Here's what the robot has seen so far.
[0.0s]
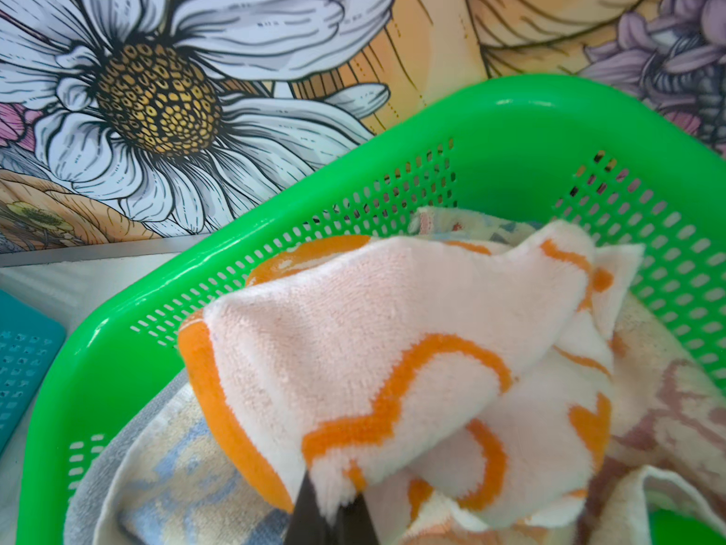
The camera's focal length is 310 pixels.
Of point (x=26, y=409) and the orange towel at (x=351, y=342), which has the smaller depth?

The orange towel at (x=351, y=342) is closest.

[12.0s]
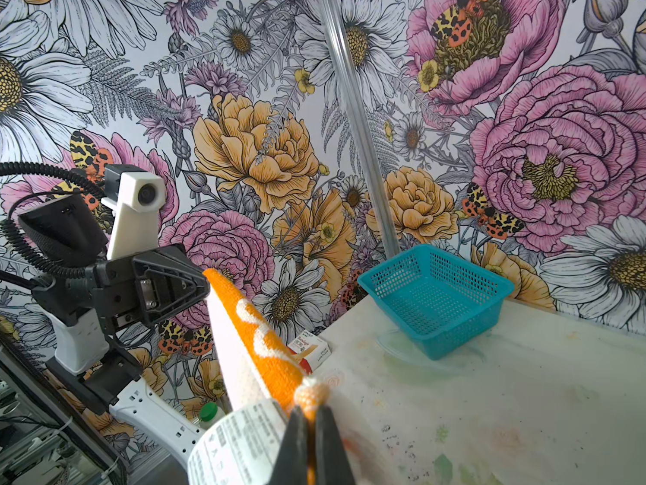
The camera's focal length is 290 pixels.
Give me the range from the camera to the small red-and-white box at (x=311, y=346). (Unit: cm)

Roughly 81.4 cm.

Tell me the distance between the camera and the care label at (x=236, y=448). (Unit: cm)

It's about 9.6 cm away.

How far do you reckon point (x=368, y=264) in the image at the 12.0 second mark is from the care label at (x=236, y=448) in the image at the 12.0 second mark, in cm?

Close to 99.1 cm.

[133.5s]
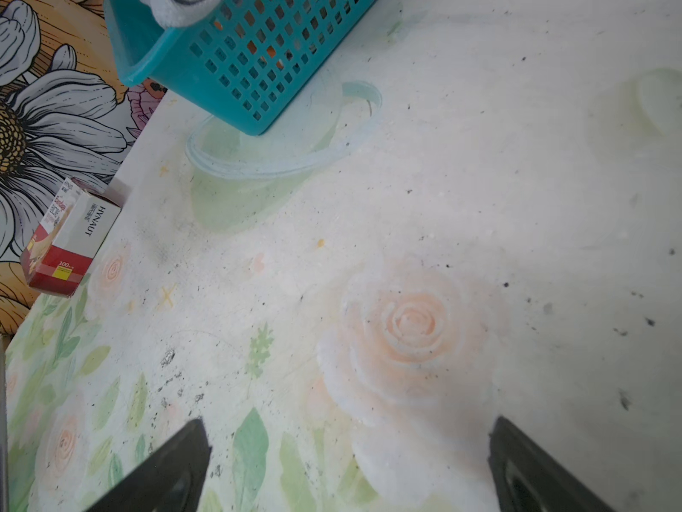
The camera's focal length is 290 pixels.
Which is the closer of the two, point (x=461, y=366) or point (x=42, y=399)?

It looks like point (x=461, y=366) is nearer.

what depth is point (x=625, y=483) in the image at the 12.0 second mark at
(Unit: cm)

It's about 41.3 cm away.

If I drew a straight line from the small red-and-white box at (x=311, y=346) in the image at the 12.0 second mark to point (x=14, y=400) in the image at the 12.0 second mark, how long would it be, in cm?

Best guess: 65.8 cm.

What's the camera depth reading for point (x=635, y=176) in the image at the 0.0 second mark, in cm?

Looks like 17.3 cm.

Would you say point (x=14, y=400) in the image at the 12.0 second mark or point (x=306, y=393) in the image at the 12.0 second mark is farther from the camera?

Point (x=14, y=400) in the image at the 12.0 second mark.

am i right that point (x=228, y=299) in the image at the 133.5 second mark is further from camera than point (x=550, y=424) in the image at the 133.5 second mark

Yes.

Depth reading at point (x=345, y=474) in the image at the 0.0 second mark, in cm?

Approximately 7.2 cm.

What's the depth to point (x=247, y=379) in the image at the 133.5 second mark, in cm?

19.8 cm or so.

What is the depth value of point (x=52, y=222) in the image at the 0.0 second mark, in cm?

Estimated at 35.8 cm.

